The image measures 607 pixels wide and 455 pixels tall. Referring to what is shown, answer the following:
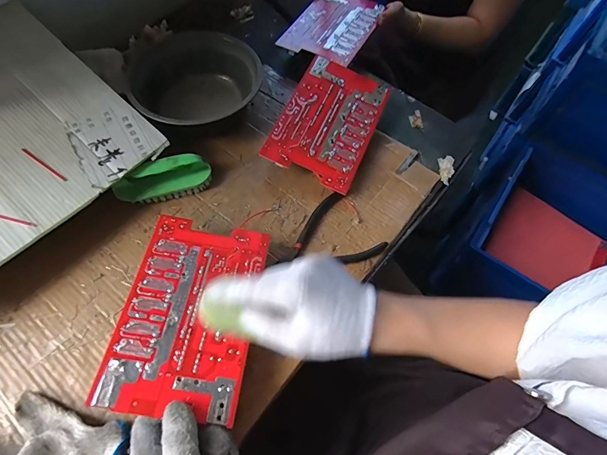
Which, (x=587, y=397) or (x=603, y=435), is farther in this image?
(x=587, y=397)

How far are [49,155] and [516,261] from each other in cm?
91.6

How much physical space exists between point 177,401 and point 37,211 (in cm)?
26.4

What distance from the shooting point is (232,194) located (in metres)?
0.469

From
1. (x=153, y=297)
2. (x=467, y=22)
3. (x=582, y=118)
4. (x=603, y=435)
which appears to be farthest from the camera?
(x=582, y=118)

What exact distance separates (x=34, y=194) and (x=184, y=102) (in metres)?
0.257

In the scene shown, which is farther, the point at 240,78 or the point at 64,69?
the point at 240,78

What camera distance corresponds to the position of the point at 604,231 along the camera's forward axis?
2.716 feet

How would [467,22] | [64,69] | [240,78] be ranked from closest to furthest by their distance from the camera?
[64,69]
[240,78]
[467,22]

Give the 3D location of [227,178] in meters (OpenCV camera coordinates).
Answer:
(-0.106, -0.068, 0.481)

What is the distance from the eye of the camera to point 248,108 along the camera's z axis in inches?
21.52

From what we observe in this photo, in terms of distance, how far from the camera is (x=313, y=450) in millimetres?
483

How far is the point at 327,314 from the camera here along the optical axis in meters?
0.278

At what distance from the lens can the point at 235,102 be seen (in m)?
0.543

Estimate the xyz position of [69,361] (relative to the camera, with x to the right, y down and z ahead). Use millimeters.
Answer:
(-246, 141, 359)

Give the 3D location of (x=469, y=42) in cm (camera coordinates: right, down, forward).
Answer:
(34.9, -38.9, 71.9)

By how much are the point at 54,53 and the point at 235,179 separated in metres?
0.293

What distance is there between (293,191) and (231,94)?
0.204m

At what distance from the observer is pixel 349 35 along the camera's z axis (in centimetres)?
58.0

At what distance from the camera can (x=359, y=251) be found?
0.439 metres

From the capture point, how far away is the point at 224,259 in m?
0.379

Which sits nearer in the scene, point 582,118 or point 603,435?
point 603,435
